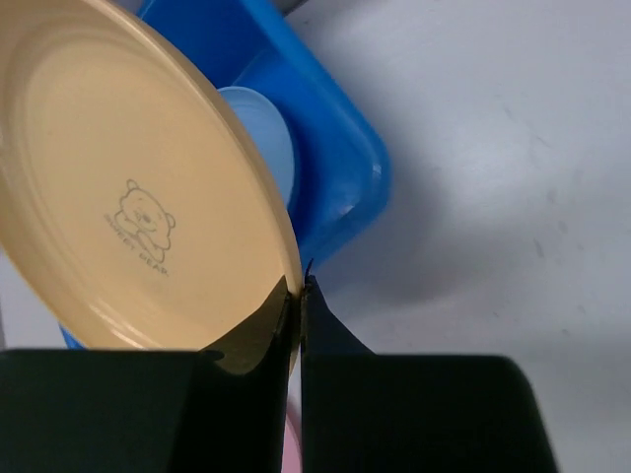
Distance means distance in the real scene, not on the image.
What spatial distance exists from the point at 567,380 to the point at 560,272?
0.087 metres

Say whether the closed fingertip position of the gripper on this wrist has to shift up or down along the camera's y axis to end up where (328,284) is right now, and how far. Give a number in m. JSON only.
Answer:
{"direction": "down", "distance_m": 0.027}

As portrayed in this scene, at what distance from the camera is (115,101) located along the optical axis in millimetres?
154

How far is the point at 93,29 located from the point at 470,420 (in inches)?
6.68

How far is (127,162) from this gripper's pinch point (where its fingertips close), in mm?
93

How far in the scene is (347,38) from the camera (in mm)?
400

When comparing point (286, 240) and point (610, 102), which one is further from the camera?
point (610, 102)

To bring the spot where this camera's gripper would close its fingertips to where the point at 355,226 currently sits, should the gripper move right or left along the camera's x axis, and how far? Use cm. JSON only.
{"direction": "right", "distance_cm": 3.3}

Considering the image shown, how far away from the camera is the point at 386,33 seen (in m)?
0.380

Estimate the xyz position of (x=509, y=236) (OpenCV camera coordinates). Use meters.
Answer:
(0.164, -0.005, 0.327)

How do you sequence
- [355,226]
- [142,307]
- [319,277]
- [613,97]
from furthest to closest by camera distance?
[319,277]
[613,97]
[355,226]
[142,307]

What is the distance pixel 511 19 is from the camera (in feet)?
1.072

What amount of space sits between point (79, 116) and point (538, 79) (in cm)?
33.5

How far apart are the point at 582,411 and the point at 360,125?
0.920 feet

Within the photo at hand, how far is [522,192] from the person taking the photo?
1.056ft

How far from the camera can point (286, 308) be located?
0.109m

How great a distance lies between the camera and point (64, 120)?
17.3cm

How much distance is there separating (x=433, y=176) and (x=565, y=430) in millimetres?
236

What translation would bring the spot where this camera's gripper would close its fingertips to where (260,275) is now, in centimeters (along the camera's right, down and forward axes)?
(-1.6, -0.3, 0.9)

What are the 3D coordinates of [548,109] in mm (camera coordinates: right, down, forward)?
(191, -109, 313)

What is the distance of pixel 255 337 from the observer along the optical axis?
0.087m

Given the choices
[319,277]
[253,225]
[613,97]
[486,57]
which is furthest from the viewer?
[319,277]

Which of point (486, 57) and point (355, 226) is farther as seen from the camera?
point (486, 57)

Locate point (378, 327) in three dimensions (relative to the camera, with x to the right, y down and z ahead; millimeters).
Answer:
(61, 84, 382)

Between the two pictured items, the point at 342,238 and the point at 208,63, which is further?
the point at 208,63

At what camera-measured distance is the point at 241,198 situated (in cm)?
14.6

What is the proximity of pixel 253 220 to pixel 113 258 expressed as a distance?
100mm
